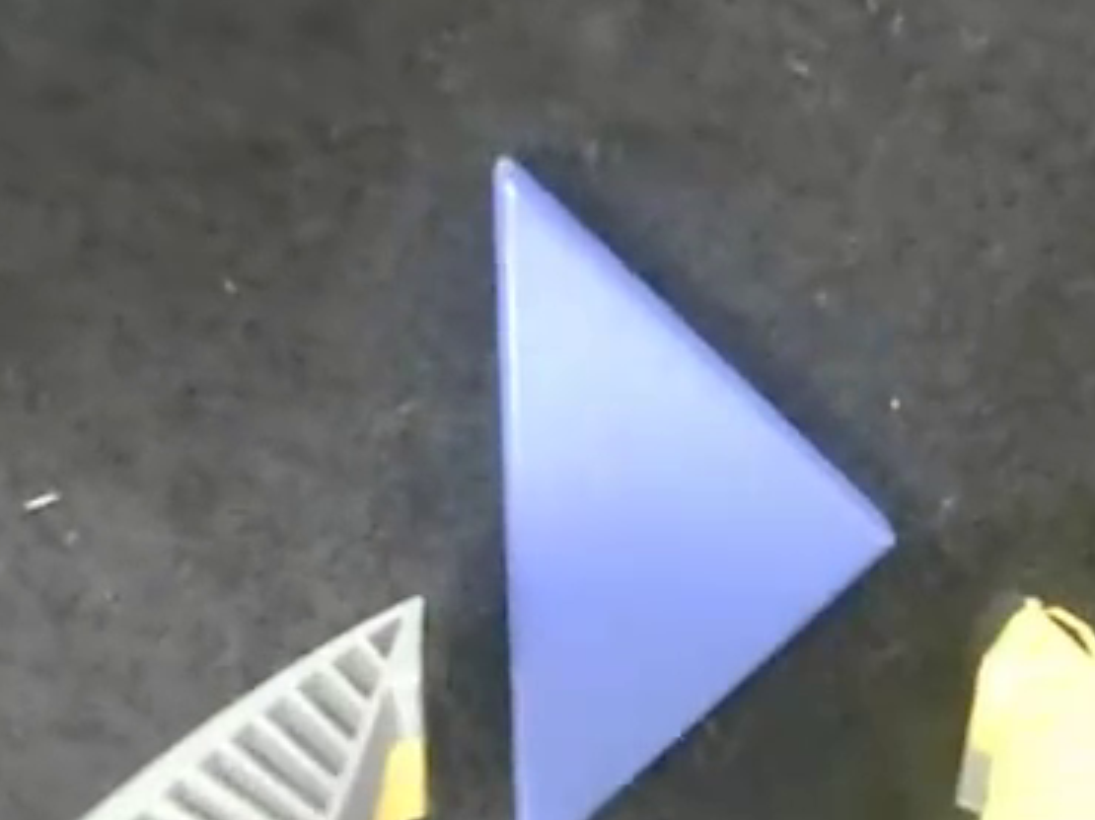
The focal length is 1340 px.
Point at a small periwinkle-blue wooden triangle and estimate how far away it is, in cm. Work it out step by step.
Position in the image: (634, 519)
Edge pixels: (505, 514), (869, 500)
Size in pixels = √((869 - 505)² + (514 - 500)²) = 364 px
True size ≈ 3.3 cm
Depth = focal length × true size / size in pixels = 1340 × 3.3 / 364 = 12.1 cm
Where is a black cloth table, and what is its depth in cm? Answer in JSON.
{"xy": [1072, 39], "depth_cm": 11.4}
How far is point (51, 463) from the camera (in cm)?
12.5
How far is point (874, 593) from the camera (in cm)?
12.8
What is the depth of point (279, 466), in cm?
12.5
